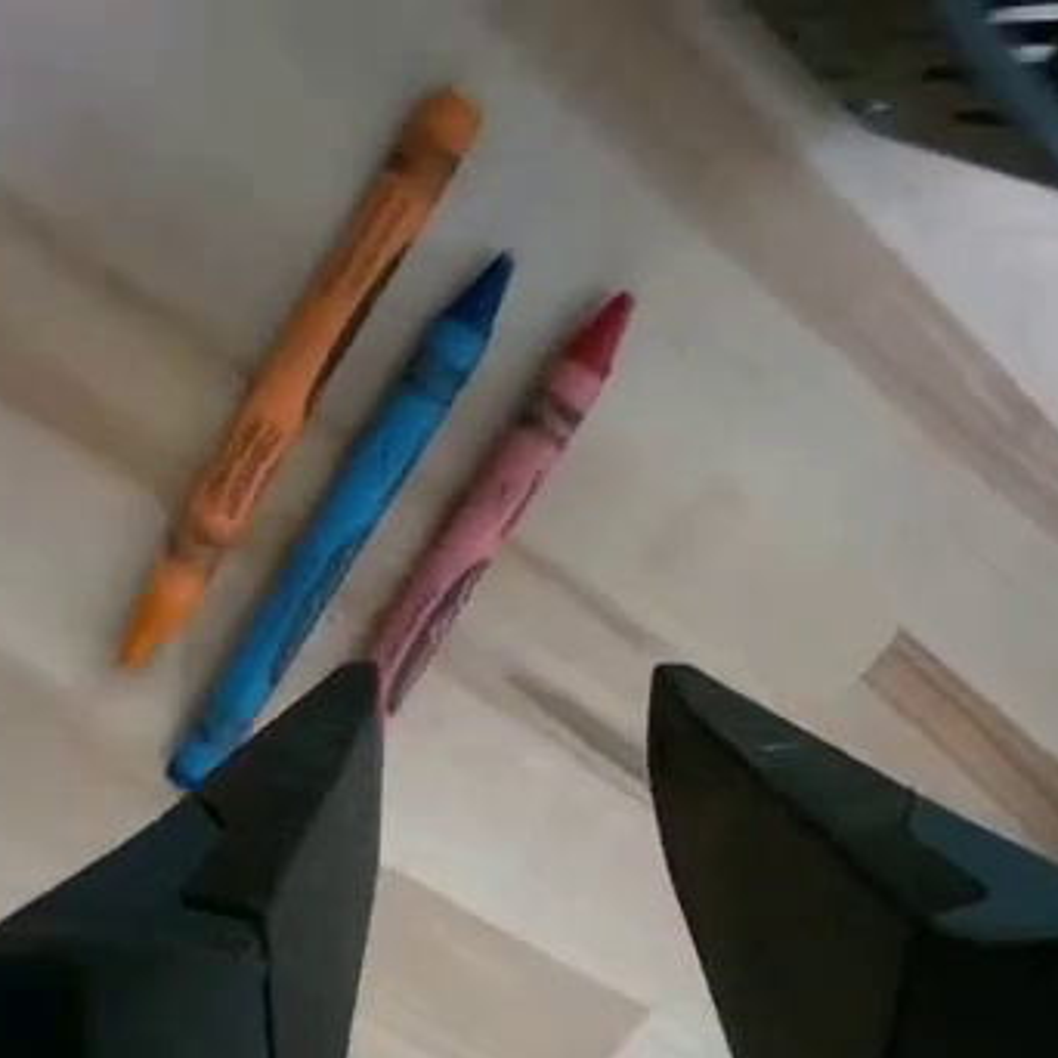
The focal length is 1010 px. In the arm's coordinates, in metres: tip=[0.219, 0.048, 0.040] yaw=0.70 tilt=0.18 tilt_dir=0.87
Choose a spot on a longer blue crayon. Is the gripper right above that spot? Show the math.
Longer blue crayon: at (447, 357)
Spot straight below the gripper: (457, 563)
Offset right in the picture ≈ -0.002 m
Offset up in the picture ≈ 0.032 m
Picture right, in the arm's axes = (cos(yaw), sin(yaw)) = (cos(0.70), sin(0.70)) = (0.765, 0.644)
Picture up, in the arm's axes = (-sin(yaw), cos(yaw)) = (-0.644, 0.765)
Move = offset right · picture right + offset up · picture up = -0.002 · (0.765, 0.644) + 0.032 · (-0.644, 0.765) = (-0.022, 0.023) m
Target = tip + move = (0.219, 0.048) + (-0.022, 0.023) = (0.197, 0.071) m
Distance to move = √((-0.022)² + 0.023²) = 0.032 m
Lined up (within 0.02 m)? 0.032 ≥ 0.02, so no
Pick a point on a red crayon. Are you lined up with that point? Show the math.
Red crayon: at (524, 459)
Spot straight below the gripper: (457, 563)
Offset right in the picture ≈ 0.010 m
Offset up in the picture ≈ 0.015 m
Picture right, in the arm's axes = (cos(yaw), sin(yaw)) = (cos(0.70), sin(0.70)) = (0.765, 0.644)
Picture up, in the arm's axes = (-sin(yaw), cos(yaw)) = (-0.644, 0.765)
Move = offset right · picture right + offset up · picture up = 0.010 · (0.765, 0.644) + 0.015 · (-0.644, 0.765) = (-0.002, 0.018) m
Target = tip + move = (0.219, 0.048) + (-0.002, 0.018) = (0.217, 0.066) m
Distance to move = √((-0.002)² + 0.018²) = 0.018 m
Lined up (within 0.02 m)? 0.018 < 0.02, so yes
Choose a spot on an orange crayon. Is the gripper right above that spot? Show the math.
Orange crayon: at (440, 128)
Spot straight below the gripper: (457, 563)
Offset right in the picture ≈ -0.002 m
Offset up in the picture ≈ 0.062 m
Picture right, in the arm's axes = (cos(yaw), sin(yaw)) = (cos(0.70), sin(0.70)) = (0.765, 0.644)
Picture up, in the arm's axes = (-sin(yaw), cos(yaw)) = (-0.644, 0.765)
Move = offset right · picture right + offset up · picture up = -0.002 · (0.765, 0.644) + 0.062 · (-0.644, 0.765) = (-0.041, 0.046) m
Target = tip + move = (0.219, 0.048) + (-0.041, 0.046) = (0.178, 0.094) m
Distance to move = √((-0.041)² + 0.046²) = 0.062 m
Lined up (within 0.02 m)? 0.062 ≥ 0.02, so no
